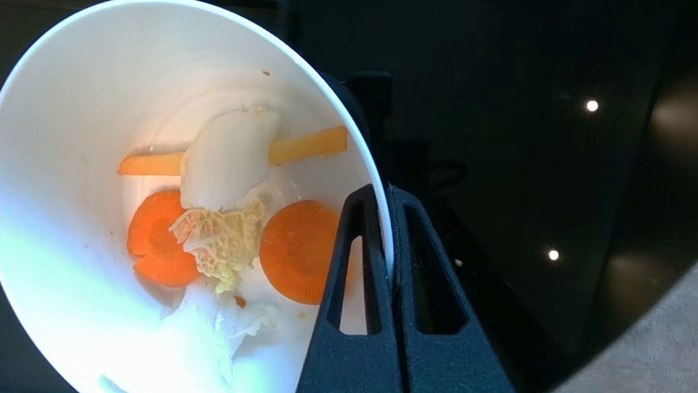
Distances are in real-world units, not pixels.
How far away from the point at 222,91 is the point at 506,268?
0.17 meters

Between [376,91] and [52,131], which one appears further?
[376,91]

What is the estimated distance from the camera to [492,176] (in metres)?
0.23

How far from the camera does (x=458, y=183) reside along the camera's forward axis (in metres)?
0.23

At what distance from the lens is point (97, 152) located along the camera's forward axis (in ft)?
0.49

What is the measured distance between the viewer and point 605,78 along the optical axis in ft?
0.70

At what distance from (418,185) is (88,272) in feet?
0.51

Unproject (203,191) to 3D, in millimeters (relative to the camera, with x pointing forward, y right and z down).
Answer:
(144, -48, -1)

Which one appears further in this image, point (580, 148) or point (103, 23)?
point (580, 148)

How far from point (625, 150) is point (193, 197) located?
0.21 metres

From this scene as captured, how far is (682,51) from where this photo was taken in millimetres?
210

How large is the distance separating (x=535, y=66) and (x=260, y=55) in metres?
0.15

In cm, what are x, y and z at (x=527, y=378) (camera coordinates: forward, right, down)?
(24.8, 10.5, 10.7)

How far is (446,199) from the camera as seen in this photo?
0.23 meters

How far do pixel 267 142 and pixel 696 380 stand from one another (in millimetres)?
894

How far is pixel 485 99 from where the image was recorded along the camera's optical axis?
0.22m

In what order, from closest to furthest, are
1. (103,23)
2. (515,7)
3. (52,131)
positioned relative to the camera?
(103,23) < (52,131) < (515,7)

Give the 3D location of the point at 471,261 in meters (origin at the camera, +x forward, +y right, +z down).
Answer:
(0.237, 0.068, 0.036)

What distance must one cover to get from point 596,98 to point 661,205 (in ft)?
0.22

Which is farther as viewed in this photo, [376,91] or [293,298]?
[376,91]

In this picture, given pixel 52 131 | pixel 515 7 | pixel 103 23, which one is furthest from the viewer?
pixel 515 7

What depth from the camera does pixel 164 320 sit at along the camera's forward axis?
0.15 m

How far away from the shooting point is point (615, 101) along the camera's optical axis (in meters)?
0.22
